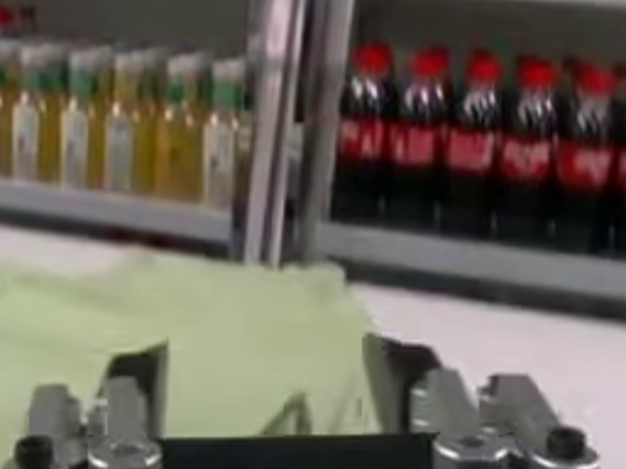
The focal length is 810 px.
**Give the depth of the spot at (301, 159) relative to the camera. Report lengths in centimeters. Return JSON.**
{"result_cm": 104.8}

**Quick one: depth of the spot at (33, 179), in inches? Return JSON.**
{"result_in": 45.1}

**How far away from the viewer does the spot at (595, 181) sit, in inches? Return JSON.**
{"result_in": 40.5}

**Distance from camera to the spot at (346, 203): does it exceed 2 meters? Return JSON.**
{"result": false}

